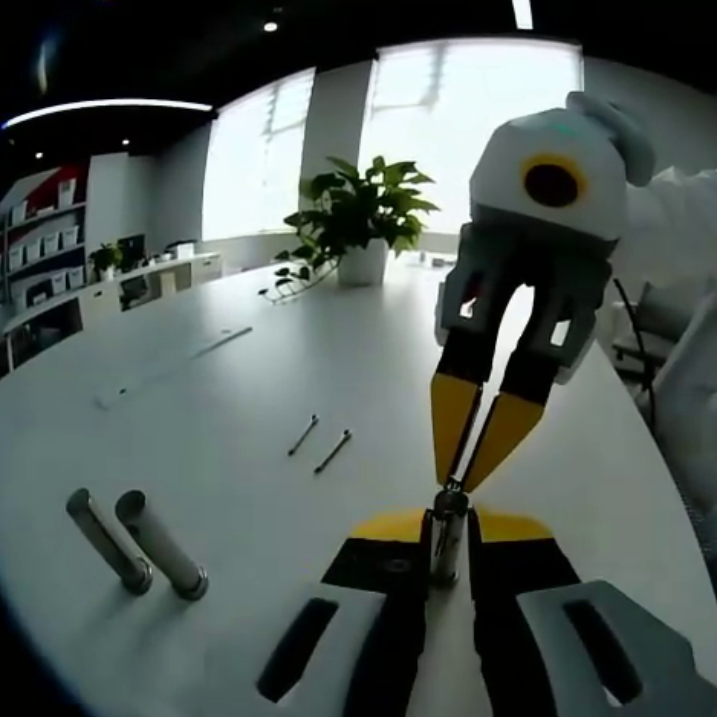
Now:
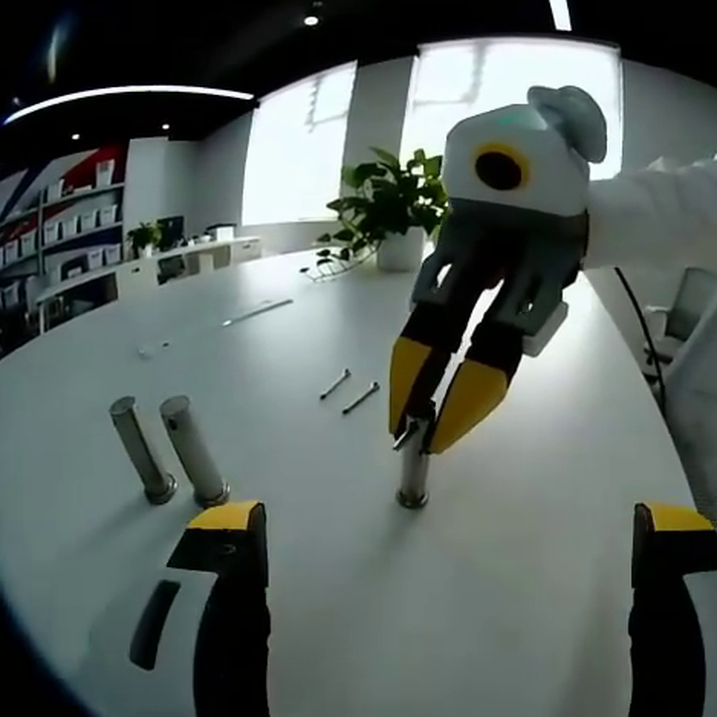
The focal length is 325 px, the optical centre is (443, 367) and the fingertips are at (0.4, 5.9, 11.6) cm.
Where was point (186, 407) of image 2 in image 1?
[141, 503]
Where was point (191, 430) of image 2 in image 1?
[152, 527]
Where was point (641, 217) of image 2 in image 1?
[655, 231]
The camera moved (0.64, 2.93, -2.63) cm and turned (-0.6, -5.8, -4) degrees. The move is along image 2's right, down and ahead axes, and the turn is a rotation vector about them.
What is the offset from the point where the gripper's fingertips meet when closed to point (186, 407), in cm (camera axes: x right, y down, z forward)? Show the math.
Match in image 1: (141, 503)
Lens distortion: too large to triangulate
Depth by eye ≈ 12.2 cm
Right of the camera ≈ -12.7 cm
Down from the camera ≈ 2.0 cm
From the fingertips = (right, down, depth) - fingertips = (-12.7, 2.0, 12.2) - (0.4, 5.9, 11.6) = (-13.1, -3.9, 0.6) cm
Between the fingers? no
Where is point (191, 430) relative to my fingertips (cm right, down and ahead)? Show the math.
Match in image 1: (152, 527)
Lens distortion: too large to triangulate
Depth by eye ≈ 12.6 cm
Right of the camera ≈ -12.8 cm
Down from the camera ≈ 3.2 cm
From the fingertips = (right, down, depth) - fingertips = (-12.8, 3.2, 12.6) - (0.4, 5.9, 11.6) = (-13.2, -2.7, 1.0) cm
Between the fingers? no
